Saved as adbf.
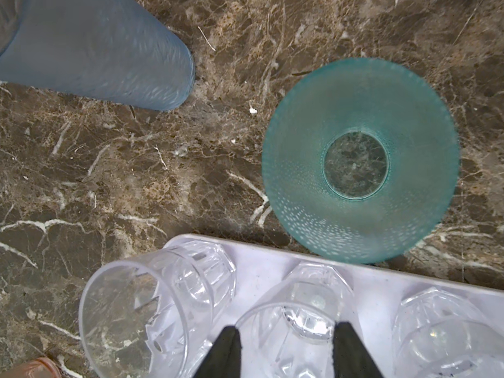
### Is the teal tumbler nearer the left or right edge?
right

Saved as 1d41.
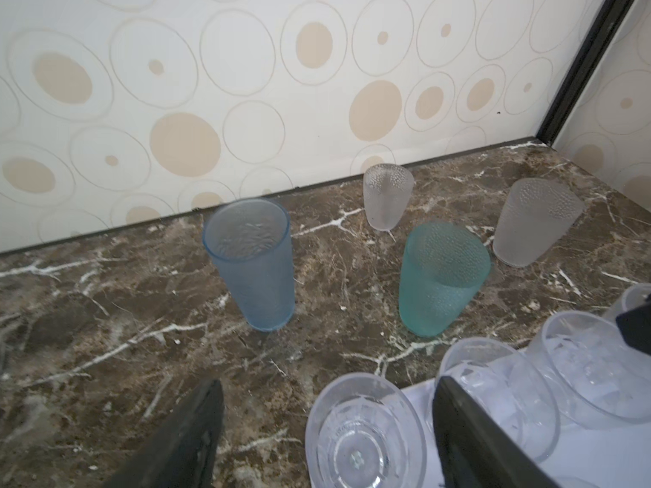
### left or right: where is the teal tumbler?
right

